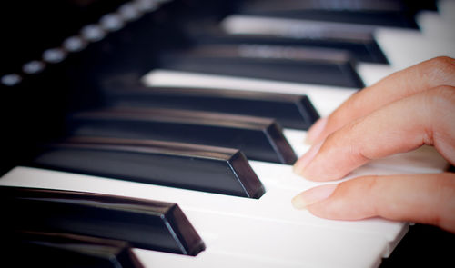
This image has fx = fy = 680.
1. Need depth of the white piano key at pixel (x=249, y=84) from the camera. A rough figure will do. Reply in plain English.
The white piano key at pixel (x=249, y=84) sits 12 in from the camera.
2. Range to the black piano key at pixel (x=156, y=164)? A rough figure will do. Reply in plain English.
The distance between the lens and the black piano key at pixel (x=156, y=164) is 10 in.
